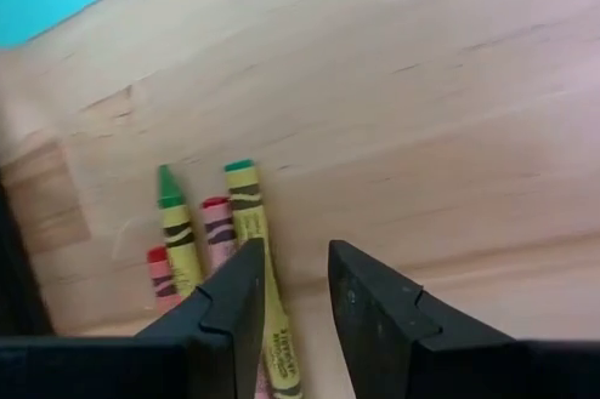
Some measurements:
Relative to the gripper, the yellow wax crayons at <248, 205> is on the left.
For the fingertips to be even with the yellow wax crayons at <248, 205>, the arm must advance 0.008 m.
